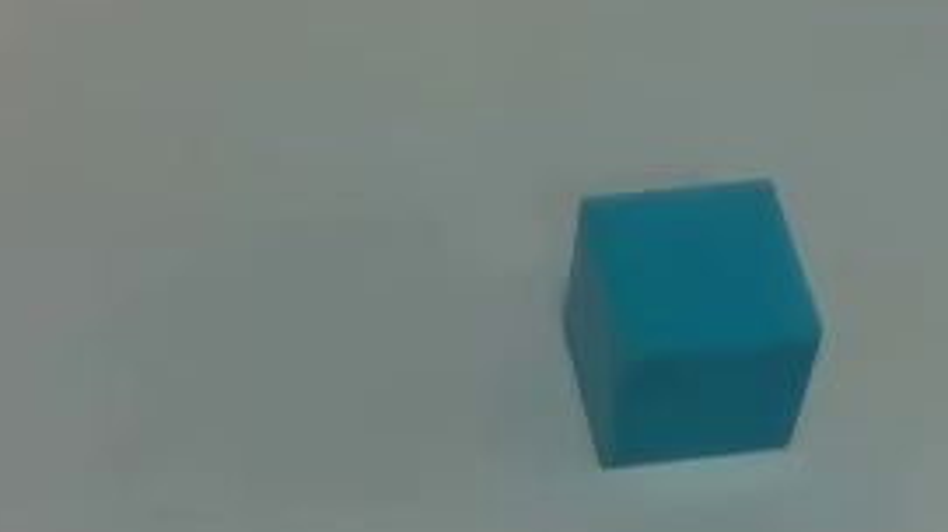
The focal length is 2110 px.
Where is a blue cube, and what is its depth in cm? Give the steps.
Pixel: (690, 320)
Edge pixels: (678, 191), (706, 456)
Size in the image = √((706 - 678)² + (456 - 191)²) = 266 px
Actual size ≈ 4.9 cm
Depth = focal length · actual size / size in the image = 2110 · 4.9 / 266 = 38.9 cm
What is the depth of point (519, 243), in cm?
42.2
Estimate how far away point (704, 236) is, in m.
0.38
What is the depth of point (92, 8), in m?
0.45
